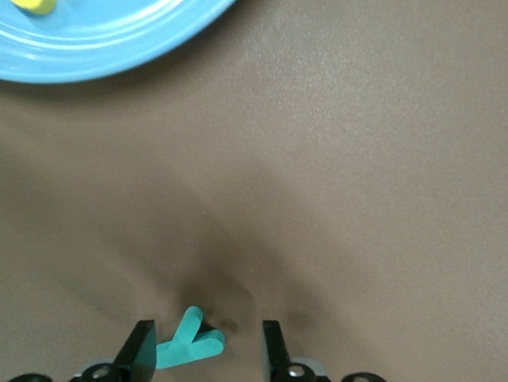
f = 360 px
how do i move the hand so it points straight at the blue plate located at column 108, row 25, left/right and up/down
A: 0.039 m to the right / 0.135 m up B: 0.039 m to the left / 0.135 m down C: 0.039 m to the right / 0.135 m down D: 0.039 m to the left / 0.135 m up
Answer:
D: 0.039 m to the left / 0.135 m up
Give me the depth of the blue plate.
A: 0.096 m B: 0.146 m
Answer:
B: 0.146 m
